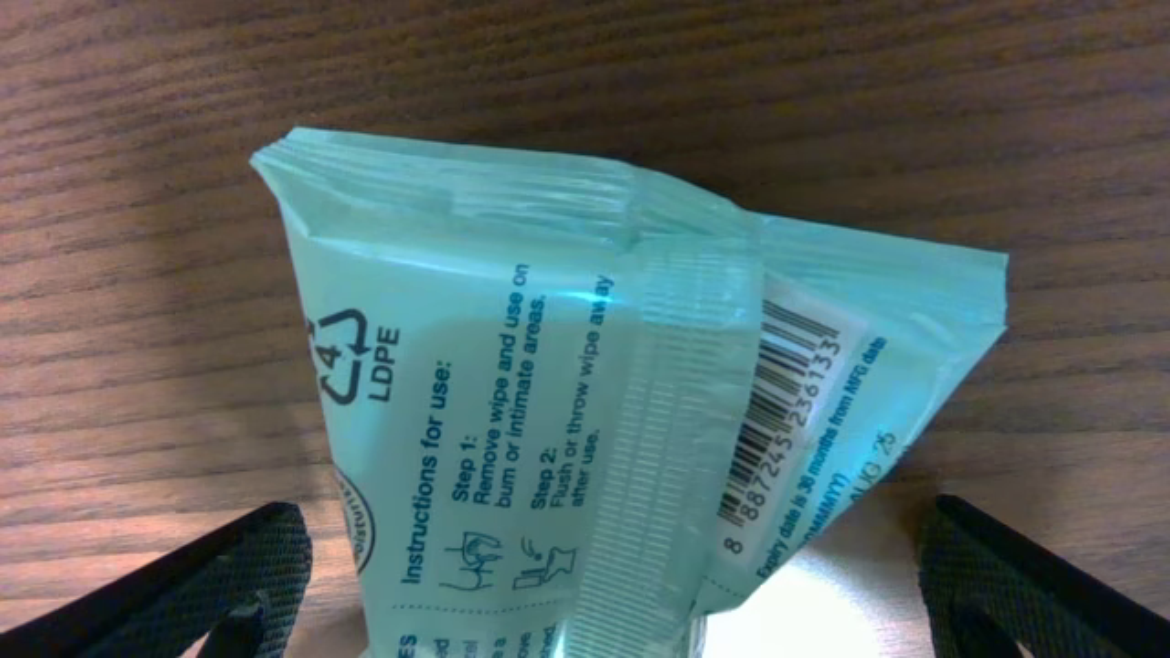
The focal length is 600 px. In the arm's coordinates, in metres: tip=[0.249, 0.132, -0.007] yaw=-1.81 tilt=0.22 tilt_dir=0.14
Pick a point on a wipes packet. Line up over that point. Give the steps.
Wipes packet: pixel (640, 366)
Where the gripper would land: (583, 539)
Gap right in the picture ~ 0.008 m
Gap up in the picture ~ 0.037 m
Picture right, in the arm's axes = (cos(yaw), sin(yaw)) = (cos(-1.81), sin(-1.81)) = (-0.237, -0.972)
Picture up, in the arm's axes = (-sin(yaw), cos(yaw)) = (0.972, -0.237)
Move = gap right * picture right + gap up * picture up = 0.008 * (-0.237, -0.972) + 0.037 * (0.972, -0.237) = (0.034, -0.017) m
Goal = tip + move = (0.249, 0.132) + (0.034, -0.017) = (0.283, 0.115) m
Length of the move = sqrt(0.034**2 + (-0.017)**2) = 0.038 m
Lined up before the move (within 0.02 m)? 0.038 >= 0.02, so no
